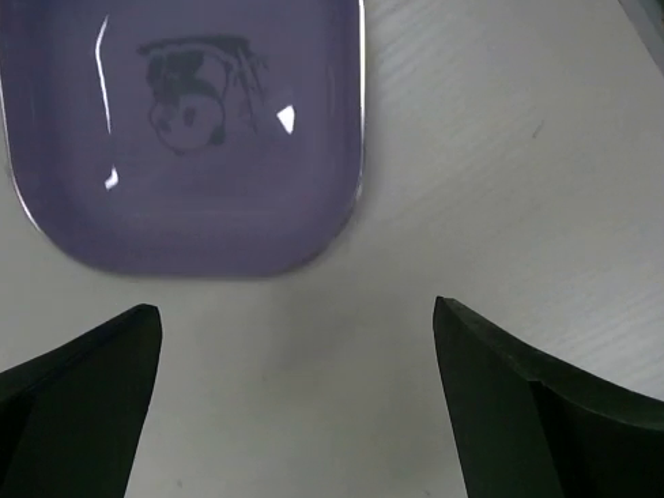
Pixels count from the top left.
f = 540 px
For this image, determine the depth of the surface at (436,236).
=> 235 mm
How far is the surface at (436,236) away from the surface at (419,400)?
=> 77 mm
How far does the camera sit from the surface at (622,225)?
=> 227 mm
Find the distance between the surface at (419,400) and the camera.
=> 250 mm
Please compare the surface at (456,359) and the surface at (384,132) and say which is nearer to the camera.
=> the surface at (456,359)
